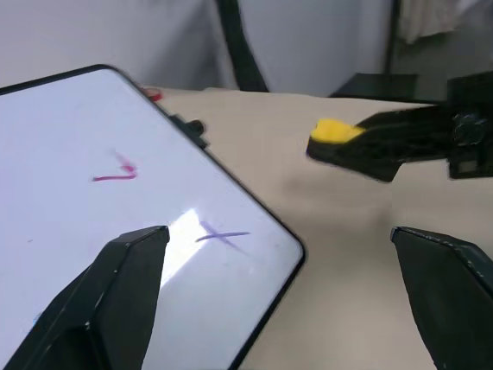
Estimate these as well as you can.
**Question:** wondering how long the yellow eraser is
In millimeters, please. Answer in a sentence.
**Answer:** I make the yellow eraser about 35 millimetres.

